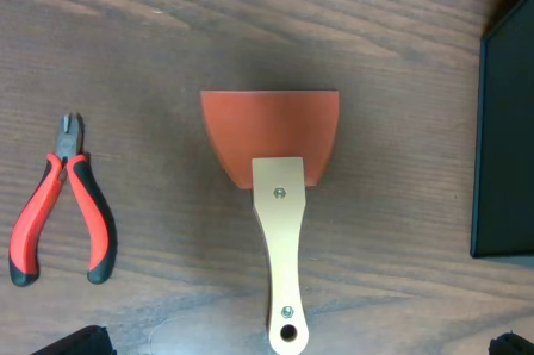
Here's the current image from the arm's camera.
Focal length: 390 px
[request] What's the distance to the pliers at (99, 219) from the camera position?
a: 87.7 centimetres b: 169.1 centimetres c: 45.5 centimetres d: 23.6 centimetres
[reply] d
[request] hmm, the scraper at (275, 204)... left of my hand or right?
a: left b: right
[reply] a
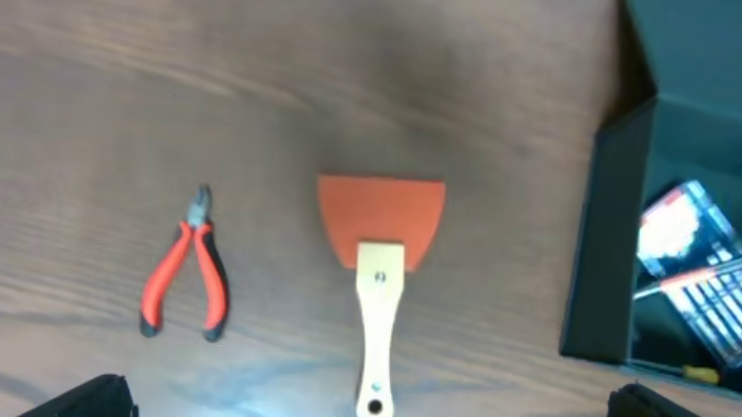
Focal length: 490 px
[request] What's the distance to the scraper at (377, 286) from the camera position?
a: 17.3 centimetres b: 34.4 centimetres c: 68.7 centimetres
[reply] b
